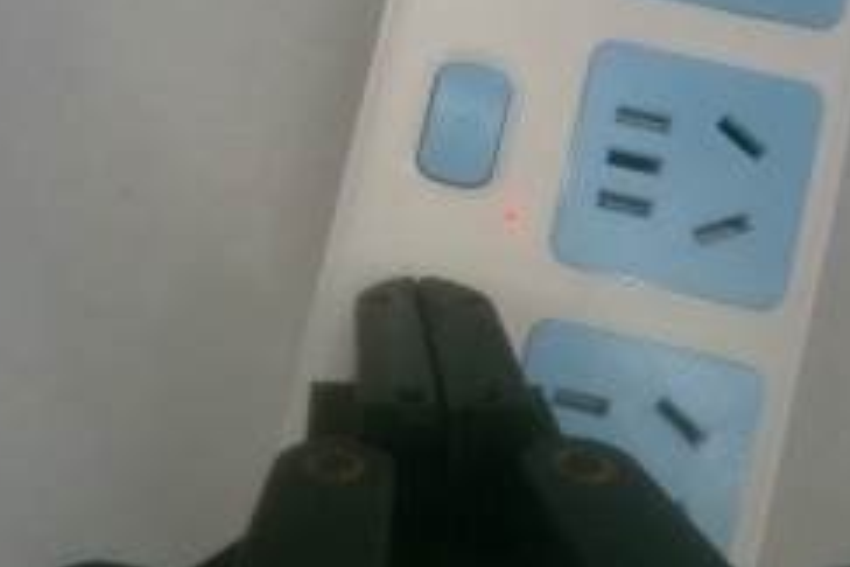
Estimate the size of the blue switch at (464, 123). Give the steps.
Real span ≈ 1.8 cm
Opposite edges: (451, 182), (478, 63)
Span in the image = √((478 − 451)² + (182 − 63)²) = 122 px
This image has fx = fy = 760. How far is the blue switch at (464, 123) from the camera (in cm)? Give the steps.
Depth = focal length × real span / span in the image = 760 × 1.8 / 122 = 11.2 cm
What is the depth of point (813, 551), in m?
0.133
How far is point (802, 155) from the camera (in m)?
0.108
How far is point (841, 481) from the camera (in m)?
0.134
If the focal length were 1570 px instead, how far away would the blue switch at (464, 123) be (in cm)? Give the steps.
Depth = focal length × real span / span in the image = 1570 × 1.8 / 122 = 23.2 cm
